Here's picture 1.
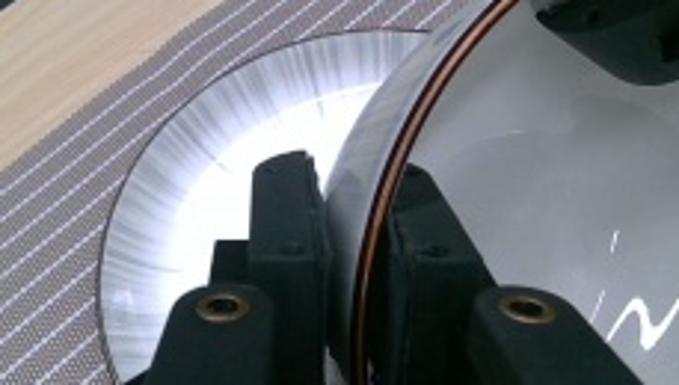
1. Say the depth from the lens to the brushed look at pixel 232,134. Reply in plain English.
From the viewpoint of this photo, the brushed look at pixel 232,134 is 0.260 m away.
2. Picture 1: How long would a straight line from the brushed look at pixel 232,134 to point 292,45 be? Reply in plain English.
As the crow flies, the brushed look at pixel 232,134 to point 292,45 is 0.043 m.
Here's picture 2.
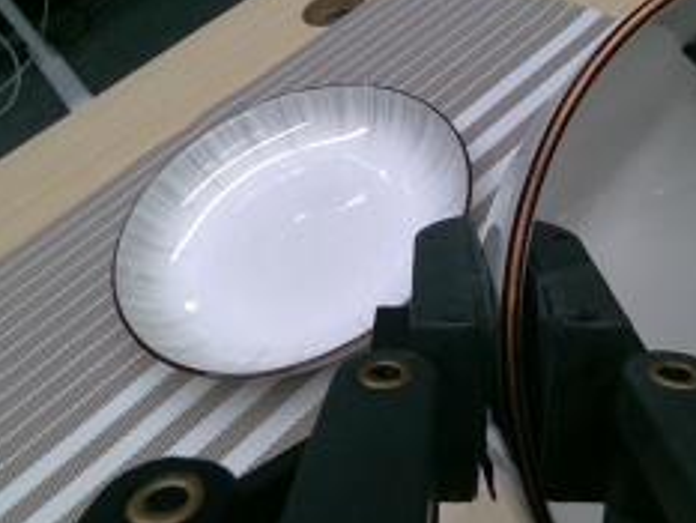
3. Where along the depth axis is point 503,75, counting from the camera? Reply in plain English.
The z-distance from the camera to point 503,75 is 0.381 m.
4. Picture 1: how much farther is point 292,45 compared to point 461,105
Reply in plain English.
Depth-wise, point 292,45 exceeds point 461,105 by 0.131 m.
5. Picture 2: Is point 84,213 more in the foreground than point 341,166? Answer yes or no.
no
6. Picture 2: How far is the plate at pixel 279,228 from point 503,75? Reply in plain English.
The segment joining the plate at pixel 279,228 and point 503,75 has a length of 0.163 m.
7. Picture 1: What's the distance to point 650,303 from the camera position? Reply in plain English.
The camera sees point 650,303 at a depth of 0.149 m.
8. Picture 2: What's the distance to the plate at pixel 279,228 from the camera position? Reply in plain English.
From the look of it, the plate at pixel 279,228 is 0.351 m from the camera.
